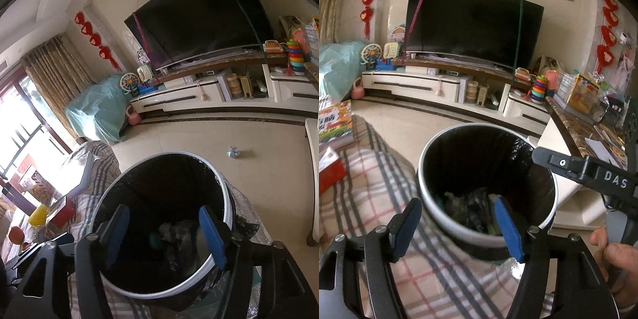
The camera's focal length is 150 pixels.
What depth does the camera see the round trash bin seen at column 425, row 194 at (cm)? Number only. 15.0
Can you tell how far the marble-topped table seen at column 585, row 130 is from the camera (cm)? Number only. 61.2
How far is the surface at column 537, row 56 from me, looking through this camera (cm)? Number only. 111.6
What is the depth value of the surface at column 459, row 47 (cm)? Number only. 106.1
I'd like the distance from the camera to the surface at column 343, row 73. (in cm) Number only. 88.5
Can you tell how far the plaid cloth seen at column 366, row 186 is from the camera (cm)? Number only. 14.4
Tell me how far into the scene the surface at column 474, row 159 sits, measured from the camera. (in cm) Number only. 28.9
